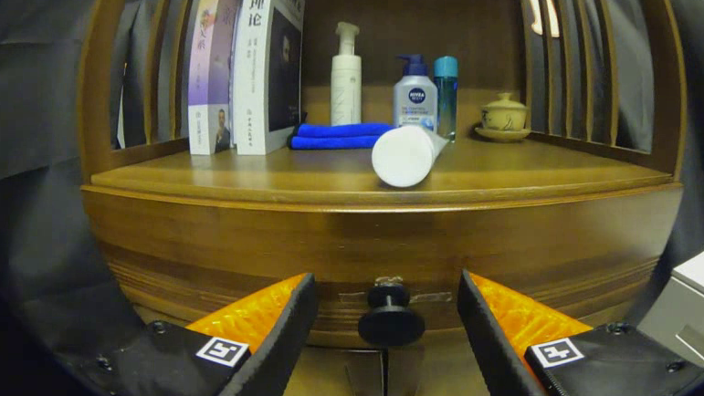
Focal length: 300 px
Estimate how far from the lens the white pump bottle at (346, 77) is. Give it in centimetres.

37.1 centimetres

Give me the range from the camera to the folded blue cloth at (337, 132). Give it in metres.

0.343 metres

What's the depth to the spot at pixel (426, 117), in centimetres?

37.6 centimetres

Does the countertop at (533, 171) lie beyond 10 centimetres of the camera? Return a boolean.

True

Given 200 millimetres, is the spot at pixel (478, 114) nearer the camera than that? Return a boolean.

False

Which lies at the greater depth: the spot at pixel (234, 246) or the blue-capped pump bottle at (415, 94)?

The blue-capped pump bottle at (415, 94)

